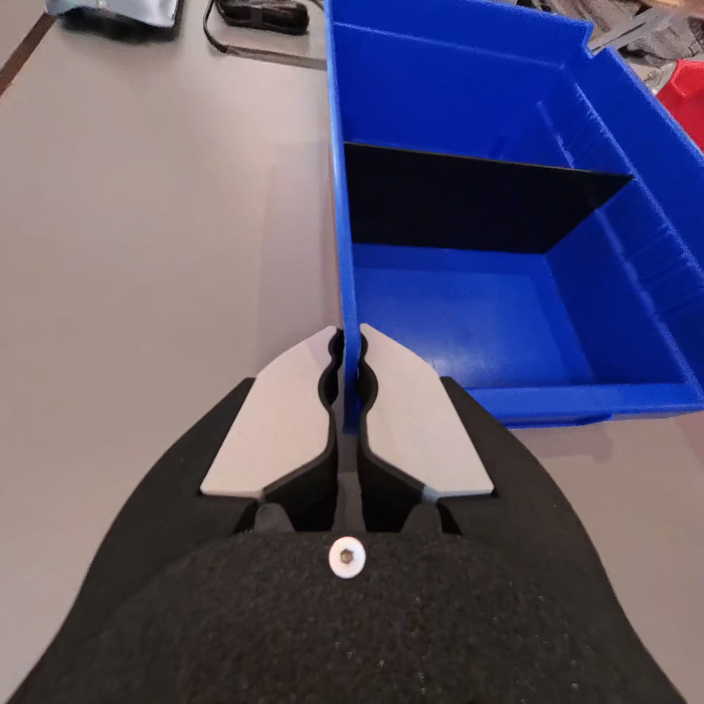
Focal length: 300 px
The straight-line distance between the surface at (425,132) and the surface at (234,578) is 35.6cm.
The 3D distance between the surface at (240,392) and the surface at (373,101) comes to 29.3cm.
In this image, the depth of the surface at (240,392) is roughly 8.9cm.
Of the surface at (425,132) and the surface at (455,212), the lower depth value goes to the surface at (455,212).
From the surface at (647,101) to the surface at (455,212) it is 13.5cm.
From the viewpoint of this photo, the surface at (373,101) is 26.0cm away.
The z-distance from the camera to the surface at (192,142) is 25.5cm.
Measured from the camera, the closer of the surface at (647,101) and the surface at (234,578) is the surface at (234,578).
